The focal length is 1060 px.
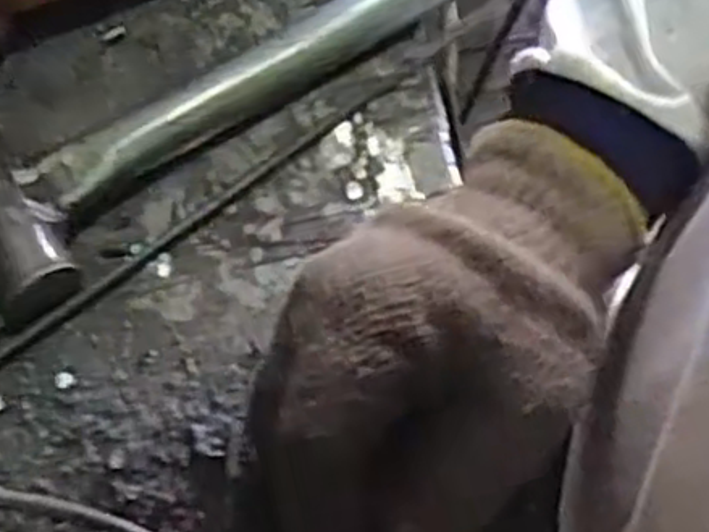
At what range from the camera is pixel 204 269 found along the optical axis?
0.387 metres

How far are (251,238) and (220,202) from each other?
1.8cm

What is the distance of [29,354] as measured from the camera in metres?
0.371

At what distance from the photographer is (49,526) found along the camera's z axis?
348mm

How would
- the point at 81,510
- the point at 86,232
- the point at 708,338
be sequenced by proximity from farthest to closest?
the point at 86,232 > the point at 81,510 > the point at 708,338

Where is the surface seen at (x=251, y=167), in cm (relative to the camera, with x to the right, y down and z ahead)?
(-4.0, -3.8, 40.0)

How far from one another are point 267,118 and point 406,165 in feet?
0.186

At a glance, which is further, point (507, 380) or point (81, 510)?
point (81, 510)

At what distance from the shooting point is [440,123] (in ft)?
1.349

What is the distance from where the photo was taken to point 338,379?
29.0cm

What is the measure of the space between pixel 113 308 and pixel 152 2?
13.1cm

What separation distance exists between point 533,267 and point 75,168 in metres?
0.171

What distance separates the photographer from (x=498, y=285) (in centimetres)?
30.0

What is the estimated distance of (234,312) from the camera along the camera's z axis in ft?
1.251

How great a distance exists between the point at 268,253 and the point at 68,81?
0.359ft

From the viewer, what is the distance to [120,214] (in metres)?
0.392

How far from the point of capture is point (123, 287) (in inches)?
15.03

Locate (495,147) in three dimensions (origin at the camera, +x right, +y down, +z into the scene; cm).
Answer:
(4.6, -3.9, 34.8)

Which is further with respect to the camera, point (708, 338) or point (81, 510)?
point (81, 510)

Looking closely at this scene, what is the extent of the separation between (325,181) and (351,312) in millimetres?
114

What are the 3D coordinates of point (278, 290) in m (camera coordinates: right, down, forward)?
(-0.028, 0.009, 0.385)

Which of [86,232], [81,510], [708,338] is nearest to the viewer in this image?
[708,338]
